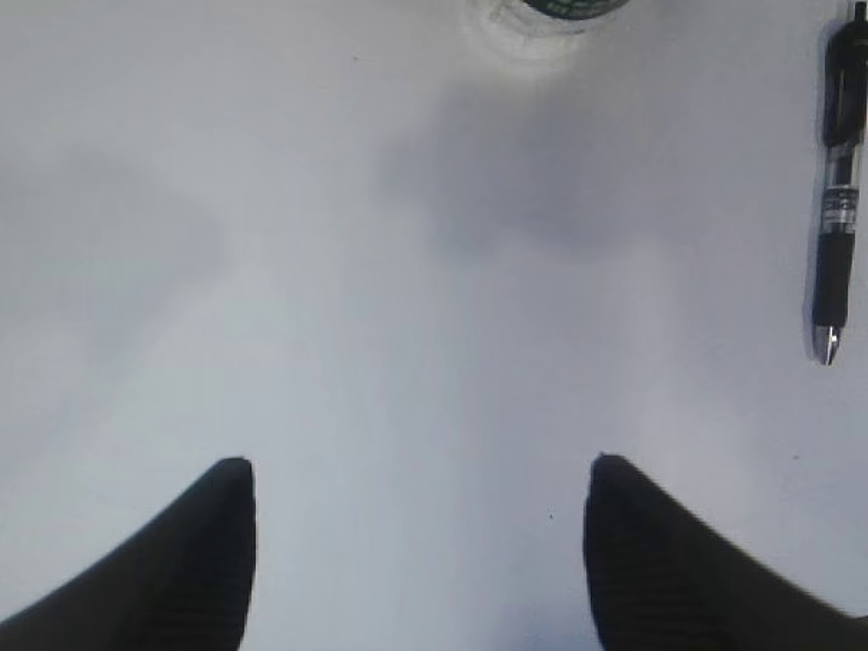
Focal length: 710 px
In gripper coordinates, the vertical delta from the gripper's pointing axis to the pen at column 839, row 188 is 1.9 centimetres up.
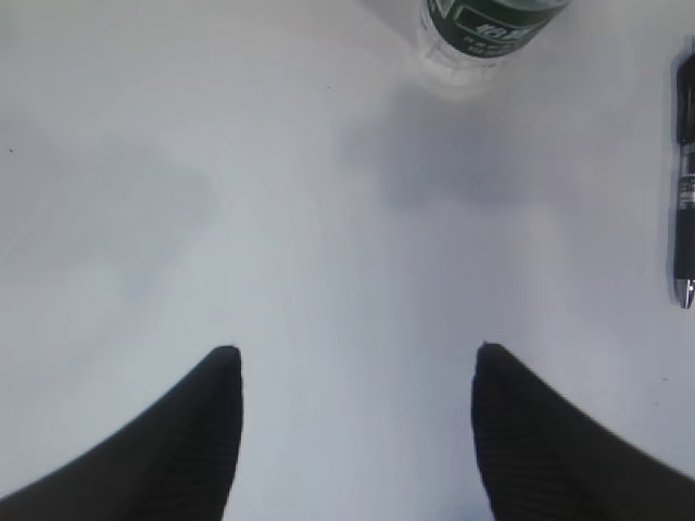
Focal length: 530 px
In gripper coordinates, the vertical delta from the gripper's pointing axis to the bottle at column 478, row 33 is 7.4 centimetres up.
